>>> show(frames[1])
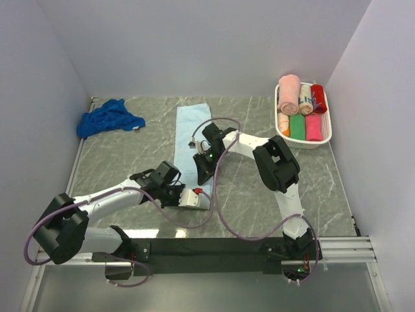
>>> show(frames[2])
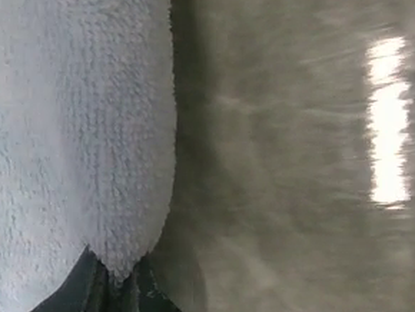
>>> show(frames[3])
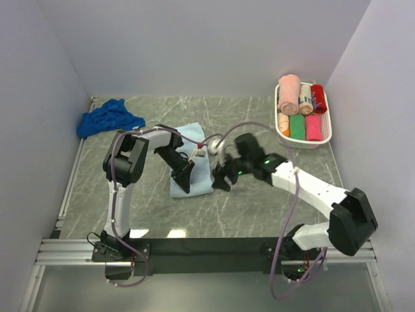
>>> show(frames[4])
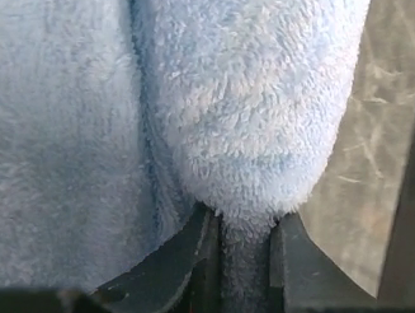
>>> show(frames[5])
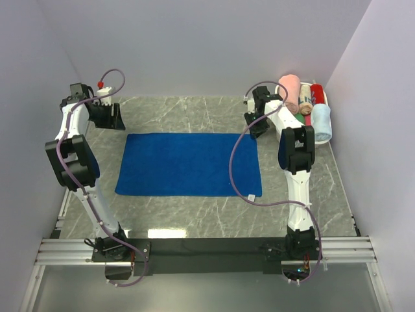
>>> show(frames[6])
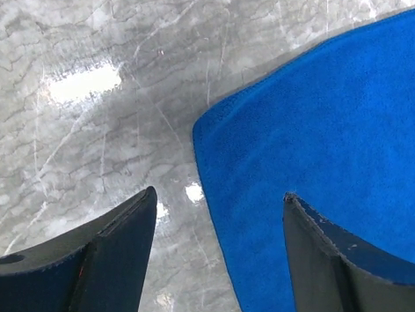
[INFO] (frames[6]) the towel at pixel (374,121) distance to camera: 27 centimetres
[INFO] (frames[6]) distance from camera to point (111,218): 11 centimetres
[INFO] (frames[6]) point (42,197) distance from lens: 24 centimetres
